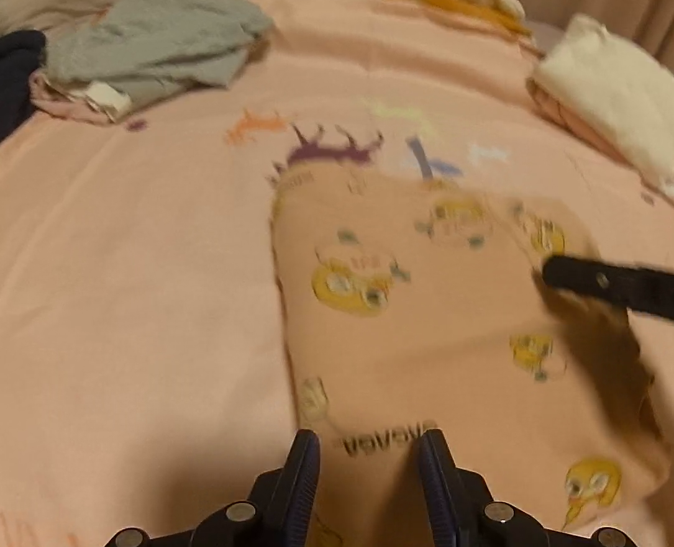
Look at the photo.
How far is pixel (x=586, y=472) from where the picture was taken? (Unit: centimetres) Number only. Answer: 11.8
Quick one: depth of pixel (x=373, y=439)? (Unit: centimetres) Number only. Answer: 12.6
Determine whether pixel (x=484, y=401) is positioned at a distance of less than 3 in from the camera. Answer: no
